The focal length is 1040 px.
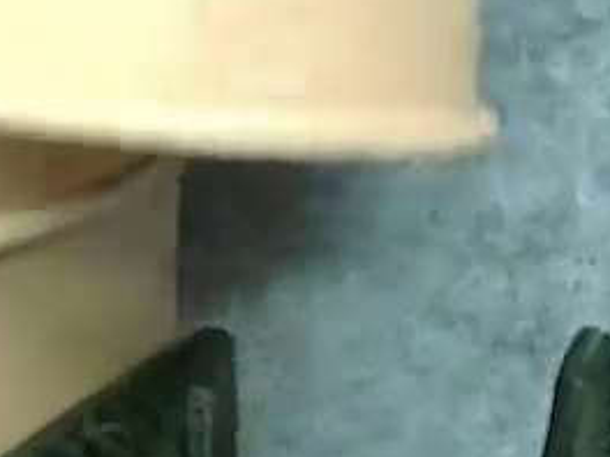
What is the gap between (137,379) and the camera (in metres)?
0.119

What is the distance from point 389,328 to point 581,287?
0.029 metres

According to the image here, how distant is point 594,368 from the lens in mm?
123

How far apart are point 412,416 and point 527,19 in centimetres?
6.3

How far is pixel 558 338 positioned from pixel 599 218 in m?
0.019

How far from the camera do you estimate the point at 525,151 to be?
15.2 centimetres

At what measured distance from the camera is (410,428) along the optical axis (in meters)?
0.163

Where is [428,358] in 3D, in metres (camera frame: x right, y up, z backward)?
(0.019, -0.020, -0.160)

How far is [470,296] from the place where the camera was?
0.158 metres

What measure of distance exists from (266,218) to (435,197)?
0.025 meters

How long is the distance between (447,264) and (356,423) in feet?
0.095

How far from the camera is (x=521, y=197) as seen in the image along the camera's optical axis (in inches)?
6.04

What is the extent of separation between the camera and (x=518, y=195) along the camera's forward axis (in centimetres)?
15.3

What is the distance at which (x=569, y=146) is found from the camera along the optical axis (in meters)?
0.151

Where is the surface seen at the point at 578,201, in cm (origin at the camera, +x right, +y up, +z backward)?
(4.0, 0.4, -15.3)

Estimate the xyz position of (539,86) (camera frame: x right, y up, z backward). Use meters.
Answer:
(0.034, 0.020, -0.149)

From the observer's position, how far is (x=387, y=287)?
6.22 inches
